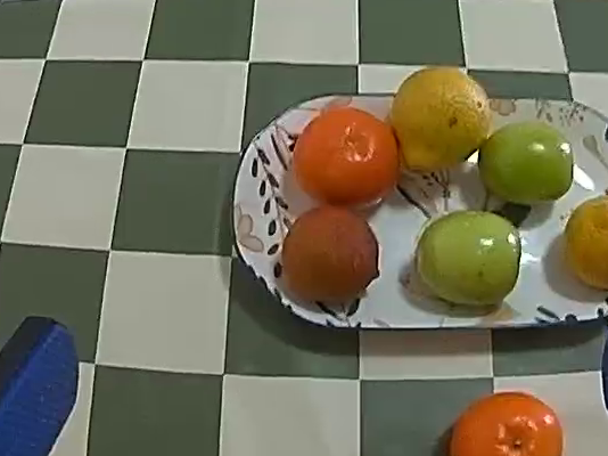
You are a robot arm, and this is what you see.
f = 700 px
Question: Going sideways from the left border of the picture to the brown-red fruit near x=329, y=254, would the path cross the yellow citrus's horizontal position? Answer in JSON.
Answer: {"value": "no"}

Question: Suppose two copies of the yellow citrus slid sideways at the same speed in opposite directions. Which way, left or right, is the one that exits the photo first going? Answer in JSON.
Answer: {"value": "right"}

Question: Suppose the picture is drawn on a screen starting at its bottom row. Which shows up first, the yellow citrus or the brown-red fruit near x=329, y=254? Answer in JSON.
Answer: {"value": "the brown-red fruit"}

